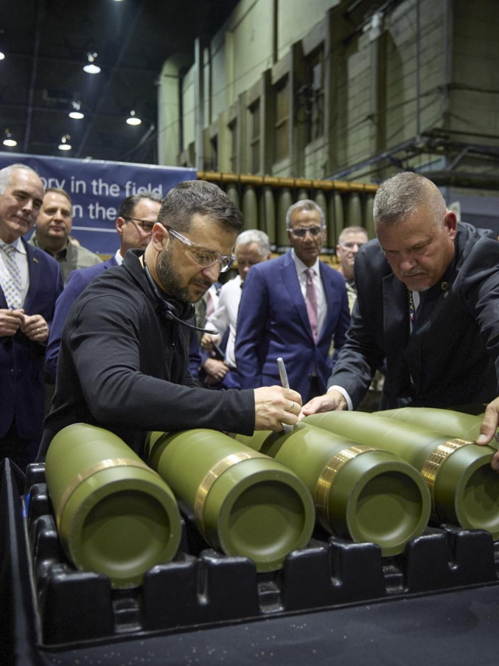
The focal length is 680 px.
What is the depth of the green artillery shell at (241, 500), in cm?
116.6
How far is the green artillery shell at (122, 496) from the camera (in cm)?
109.9
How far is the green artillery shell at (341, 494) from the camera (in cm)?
124.3
